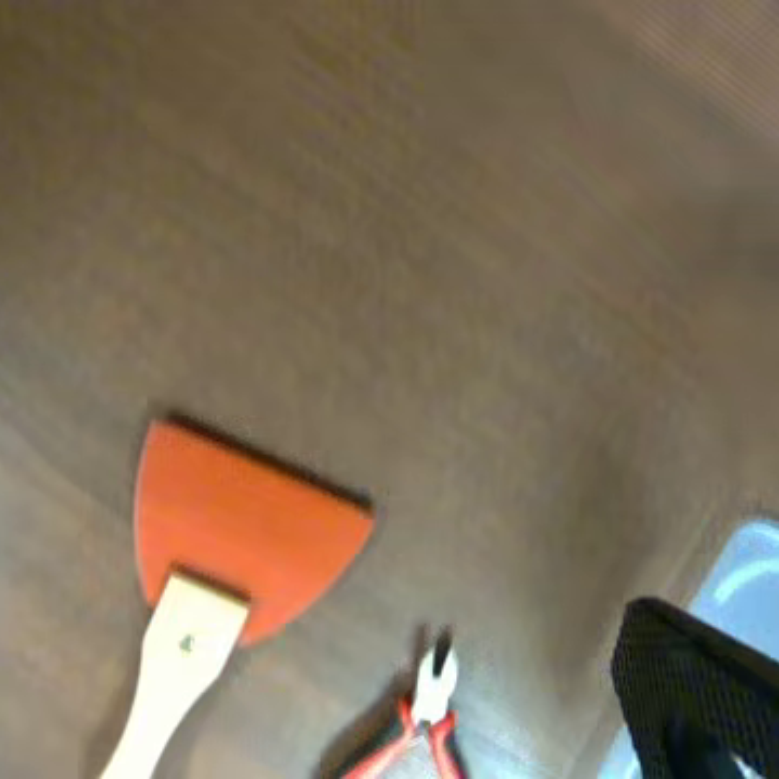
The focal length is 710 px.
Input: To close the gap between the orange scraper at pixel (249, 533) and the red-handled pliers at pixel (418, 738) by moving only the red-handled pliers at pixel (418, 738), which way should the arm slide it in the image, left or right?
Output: Left
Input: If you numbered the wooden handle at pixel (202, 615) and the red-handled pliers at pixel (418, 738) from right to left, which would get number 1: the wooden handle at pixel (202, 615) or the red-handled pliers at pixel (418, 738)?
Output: The red-handled pliers
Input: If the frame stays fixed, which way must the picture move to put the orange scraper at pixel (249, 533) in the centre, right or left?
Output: Right
